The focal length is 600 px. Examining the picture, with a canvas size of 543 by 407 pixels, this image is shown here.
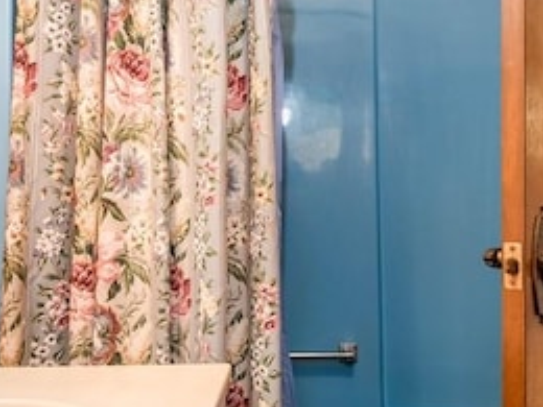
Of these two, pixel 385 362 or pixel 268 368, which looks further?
pixel 385 362

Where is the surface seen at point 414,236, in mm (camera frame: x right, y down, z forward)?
(473, 108, 1904)

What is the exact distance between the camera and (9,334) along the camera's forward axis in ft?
4.67

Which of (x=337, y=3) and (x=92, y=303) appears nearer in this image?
(x=92, y=303)

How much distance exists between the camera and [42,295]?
1434mm

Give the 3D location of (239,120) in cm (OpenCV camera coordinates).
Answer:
(-7, -20, 145)

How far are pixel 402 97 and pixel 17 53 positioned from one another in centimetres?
109

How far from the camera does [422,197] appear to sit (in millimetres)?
1899

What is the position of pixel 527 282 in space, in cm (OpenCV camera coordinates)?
(36, 11, 80)

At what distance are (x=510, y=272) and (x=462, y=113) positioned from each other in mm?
1178

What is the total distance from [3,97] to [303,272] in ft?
3.15

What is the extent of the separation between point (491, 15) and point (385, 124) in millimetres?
500

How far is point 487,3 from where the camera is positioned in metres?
1.84

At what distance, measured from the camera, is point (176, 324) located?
141 cm

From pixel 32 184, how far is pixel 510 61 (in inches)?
42.0

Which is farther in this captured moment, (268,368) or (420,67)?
(420,67)

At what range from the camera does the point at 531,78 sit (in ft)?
2.64

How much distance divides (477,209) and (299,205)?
1.91ft

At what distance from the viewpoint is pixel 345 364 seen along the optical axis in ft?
6.21

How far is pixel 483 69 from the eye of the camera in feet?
6.10

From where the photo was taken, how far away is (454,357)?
1894 millimetres
